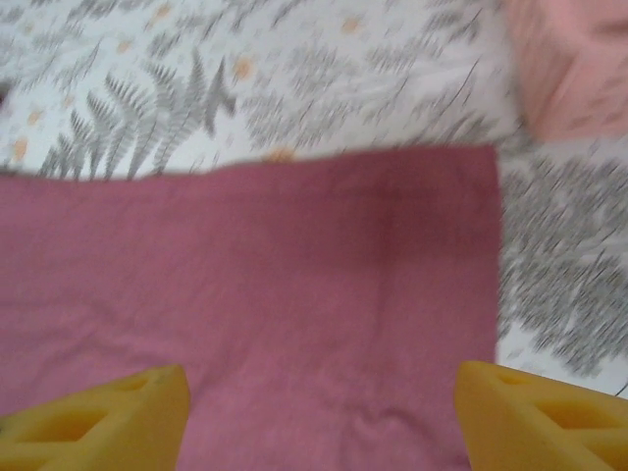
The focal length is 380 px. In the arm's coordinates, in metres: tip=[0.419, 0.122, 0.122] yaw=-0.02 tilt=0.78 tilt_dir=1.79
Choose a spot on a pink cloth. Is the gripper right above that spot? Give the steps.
Pink cloth: pixel (319, 293)
Where the gripper would land: (369, 370)
Gap right in the image ≈ -0.025 m
Gap up in the image ≈ 0.040 m
Image right, in the arm's axes = (cos(yaw), sin(yaw)) = (cos(-0.02), sin(-0.02)) = (1.000, -0.020)
Image up, in the arm's axes = (-sin(yaw), cos(yaw)) = (0.020, 1.000)
Move = gap right · image right + gap up · image up = -0.025 · (1.000, -0.020) + 0.040 · (0.020, 1.000) = (-0.024, 0.041) m
Goal = tip + move = (0.419, 0.122) + (-0.024, 0.041) = (0.395, 0.163) m
Length of the move = √((-0.024)² + 0.041²) = 0.048 m
Lined up (within 0.02 m)? 0.048 ≥ 0.02, so no
